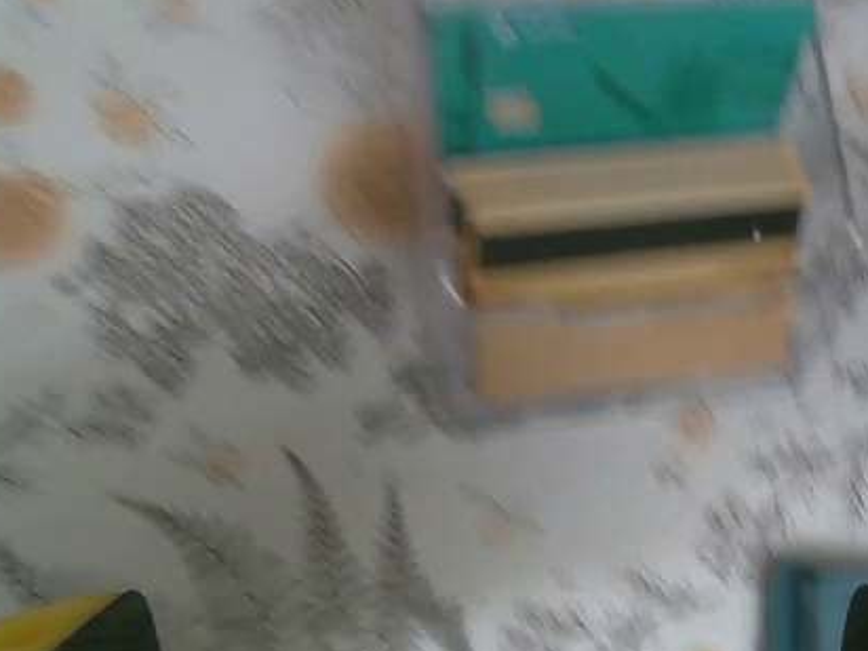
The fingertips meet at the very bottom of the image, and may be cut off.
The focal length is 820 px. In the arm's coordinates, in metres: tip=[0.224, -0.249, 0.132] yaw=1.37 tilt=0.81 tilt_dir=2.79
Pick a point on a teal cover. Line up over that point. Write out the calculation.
Teal cover: at (529, 74)
Spot straight below the gripper: (422, 624)
Error right in the picture ≈ 0.019 m
Error up in the picture ≈ 0.123 m
Picture right, in the arm's axes = (cos(yaw), sin(yaw)) = (cos(1.37), sin(1.37)) = (0.199, 0.980)
Picture up, in the arm's axes = (-sin(yaw), cos(yaw)) = (-0.980, 0.199)
Move = error right · picture right + error up · picture up = 0.019 · (0.199, 0.980) + 0.123 · (-0.980, 0.199) = (-0.117, 0.043) m
Target = tip + move = (0.224, -0.249) + (-0.117, 0.043) = (0.107, -0.206) m
Distance to move = √((-0.117)² + 0.043²) = 0.125 m
Lined up to begin with (within 0.02 m)? 0.125 ≥ 0.02, so no
